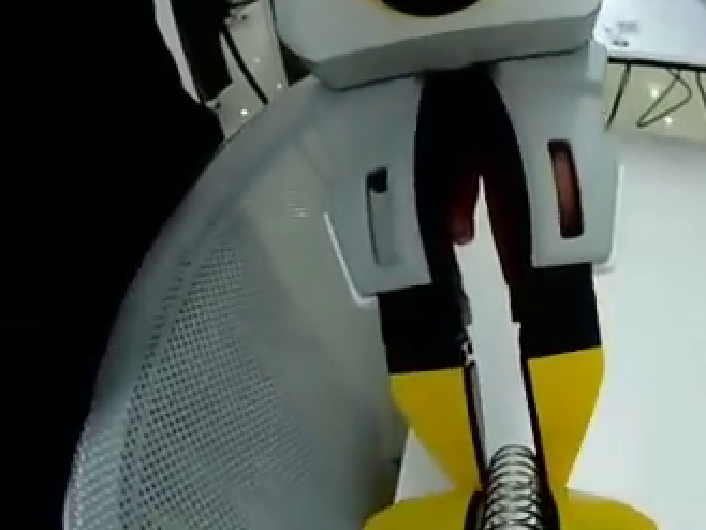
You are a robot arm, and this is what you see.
**Question:** Along the viewing direction, how far away is pixel (490, 258)?
[A] 37.2 cm
[B] 17.4 cm
[C] 79.7 cm
**Answer:** A

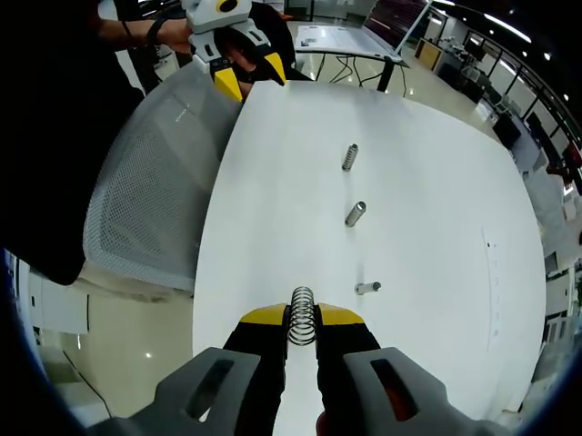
**Question:** Along the viewing direction, how far away is pixel (390, 306)?
[A] 11.8 cm
[B] 16.7 cm
[C] 23.8 cm
[D] 33.9 cm
**Answer:** C

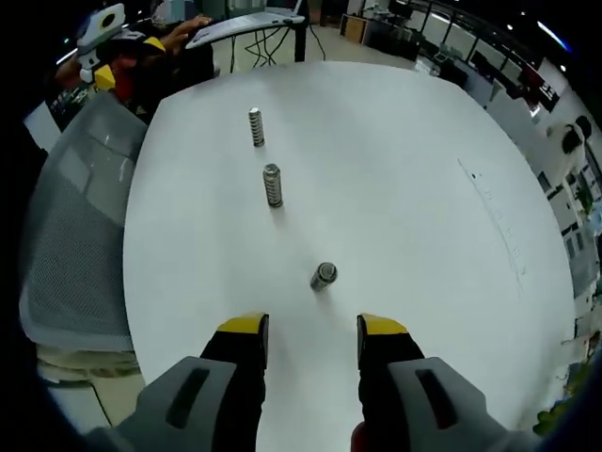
**Question:** Along the viewing direction, how far away is pixel (329, 295)?
[A] 18.1 cm
[B] 10.9 cm
**Answer:** A

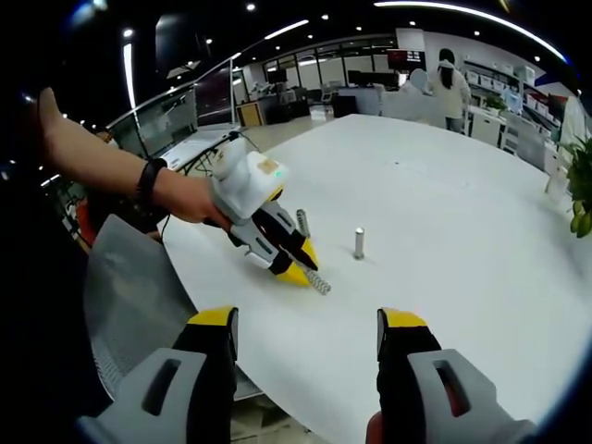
**Question:** Along the viewing direction, how far away is pixel (330, 159)?
[A] 57.5 cm
[B] 17.1 cm
[C] 9.3 cm
[D] 31.4 cm
**Answer:** A

